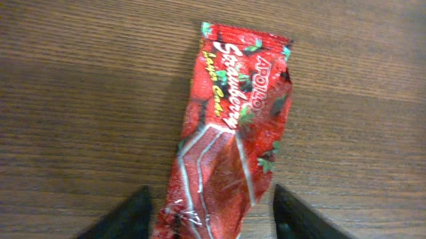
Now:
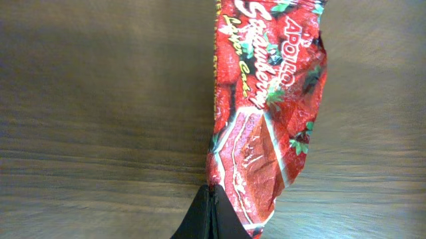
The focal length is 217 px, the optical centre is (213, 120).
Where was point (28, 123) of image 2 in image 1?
[11, 173]
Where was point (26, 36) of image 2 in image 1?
[18, 76]
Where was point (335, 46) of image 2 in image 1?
[343, 83]
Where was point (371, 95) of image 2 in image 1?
[383, 134]
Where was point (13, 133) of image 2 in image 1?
out of view
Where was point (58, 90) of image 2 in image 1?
[48, 135]
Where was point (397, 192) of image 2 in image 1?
out of view
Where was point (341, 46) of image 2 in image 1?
[349, 83]
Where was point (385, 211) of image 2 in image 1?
out of view
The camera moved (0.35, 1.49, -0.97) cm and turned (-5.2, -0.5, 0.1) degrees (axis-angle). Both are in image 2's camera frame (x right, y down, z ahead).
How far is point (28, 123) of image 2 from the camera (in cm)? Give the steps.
Match in image 1: (11, 173)
Lens distortion: small
With the camera's turn undone = (11, 173) rotated by (5.2, 0.5, -0.1) degrees = (18, 153)
Shift in y = 153 - 123 = 30 px
Pixels from centre = 153 - 120 = 33 px
Depth = (focal length * move down - pixels from centre * move ahead) / shift = (217 * 1.49 - 33 * (-0.97)) / 30 = (323.33 - (-32.01)) / 30 = 355.34 / 30 = 11.8 cm
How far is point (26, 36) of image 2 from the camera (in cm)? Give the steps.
Match in image 1: (18, 76)
Lens distortion: small
With the camera's turn undone = (18, 76) rotated by (5.2, 0.5, -0.1) degrees = (17, 56)
Shift in y = 56 - 36 = 20 px
Pixels from centre = 56 - 120 = -64 px
Depth = (focal length * move down - pixels from centre * move ahead) / shift = (217 * 1.49 - (-64) * (-0.97)) / 20 = (323.33 - 62.08) / 20 = 261.25 / 20 = 13.1 cm
